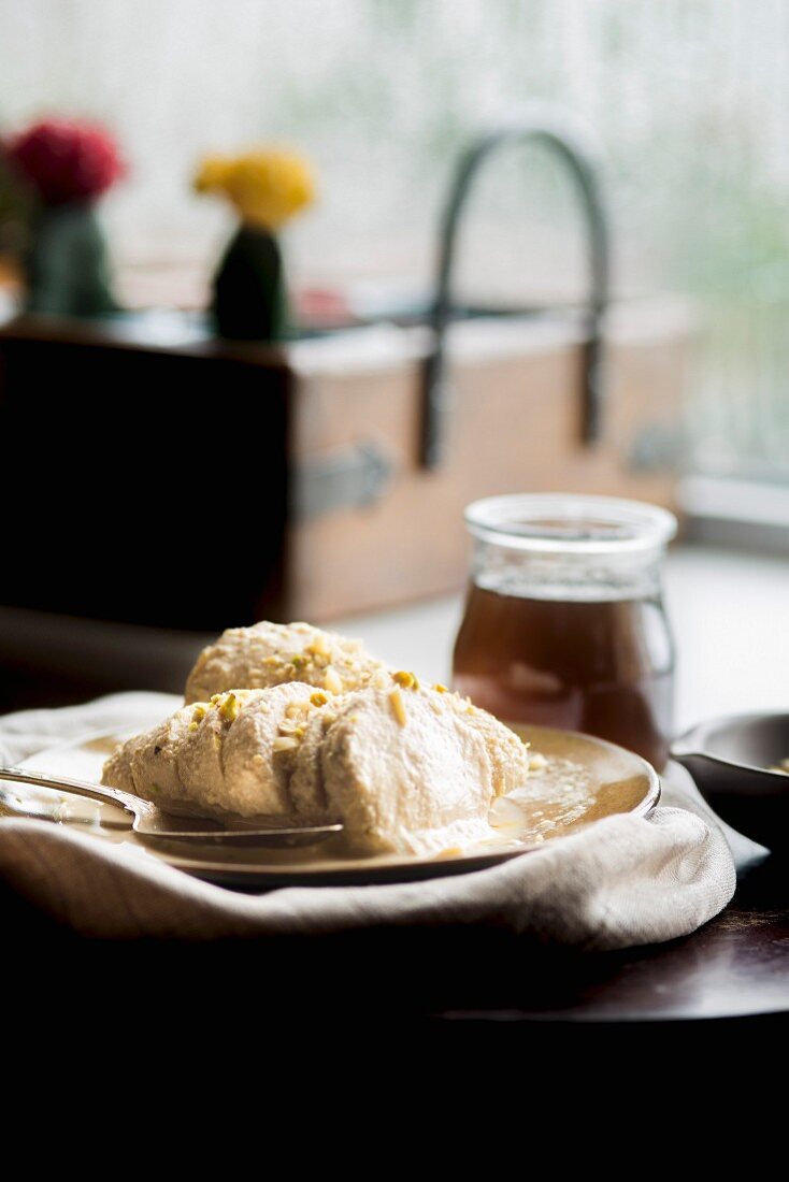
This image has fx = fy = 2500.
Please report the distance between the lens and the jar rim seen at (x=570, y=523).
93.2 centimetres or so.
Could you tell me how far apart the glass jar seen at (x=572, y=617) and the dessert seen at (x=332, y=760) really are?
About 15.7 centimetres, straight-line.
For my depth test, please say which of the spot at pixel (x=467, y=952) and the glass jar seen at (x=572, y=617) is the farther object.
My answer is the glass jar seen at (x=572, y=617).
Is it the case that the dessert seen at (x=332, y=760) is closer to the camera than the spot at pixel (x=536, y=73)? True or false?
true
